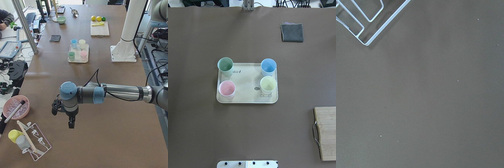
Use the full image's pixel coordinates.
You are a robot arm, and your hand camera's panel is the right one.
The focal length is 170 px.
From this vantage point, how far off is the spot at pixel <479, 109>?
Answer: 366 mm
Please give distance of the spot at pixel <404, 42> from the spot at pixel <500, 131>.
Answer: 273 mm
What's the distance from my viewpoint to the spot at pixel <374, 39>?
Answer: 369 mm
Now find how far the spot at pixel <471, 118> is from the spot at pixel <479, 109>.
Answer: 24 mm
Distance between the spot at pixel <374, 39> and the spot at pixel <481, 63> please
Answer: 230 mm
camera to the spot at pixel <404, 42> distance pls
Answer: 368 mm
How far away does the spot at pixel <471, 118> sit from the point where this was shot?
Answer: 366 mm
Give me the depth of the spot at pixel <481, 63>.
Answer: 364 mm
